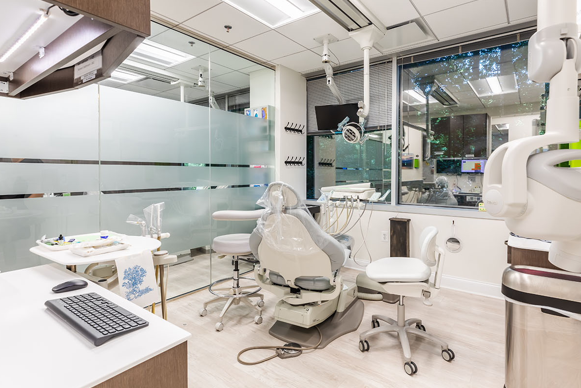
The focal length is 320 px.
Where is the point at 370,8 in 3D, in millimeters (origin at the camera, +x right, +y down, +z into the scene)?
(672, -1552, 2637)

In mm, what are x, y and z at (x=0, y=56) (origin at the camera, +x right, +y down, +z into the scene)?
(-1241, -587, 1355)

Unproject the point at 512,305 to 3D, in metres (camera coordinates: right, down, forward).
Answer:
(1.17, 0.59, 1.67)

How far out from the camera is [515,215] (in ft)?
1.62

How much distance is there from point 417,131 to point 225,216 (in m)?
2.44

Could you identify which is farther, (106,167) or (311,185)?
(311,185)

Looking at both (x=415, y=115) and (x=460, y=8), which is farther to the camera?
(x=415, y=115)

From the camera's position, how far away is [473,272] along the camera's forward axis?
315 cm

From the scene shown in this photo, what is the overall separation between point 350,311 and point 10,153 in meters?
2.72

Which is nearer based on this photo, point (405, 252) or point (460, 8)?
point (460, 8)

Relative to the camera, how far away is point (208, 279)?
11.0 feet

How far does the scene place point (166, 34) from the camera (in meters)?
2.88

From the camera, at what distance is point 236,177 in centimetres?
361

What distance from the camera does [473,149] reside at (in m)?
3.26

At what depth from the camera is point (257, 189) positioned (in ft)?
12.8

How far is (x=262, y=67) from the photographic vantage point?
393 centimetres

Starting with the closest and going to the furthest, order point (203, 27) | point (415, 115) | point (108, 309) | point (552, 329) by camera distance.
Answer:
point (108, 309) → point (552, 329) → point (203, 27) → point (415, 115)

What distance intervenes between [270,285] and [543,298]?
1586 millimetres

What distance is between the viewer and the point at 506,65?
122 inches

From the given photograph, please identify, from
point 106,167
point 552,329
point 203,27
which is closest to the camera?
point 552,329

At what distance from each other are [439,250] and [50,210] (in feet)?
8.75

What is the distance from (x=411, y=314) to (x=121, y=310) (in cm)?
237

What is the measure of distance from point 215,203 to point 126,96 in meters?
1.30
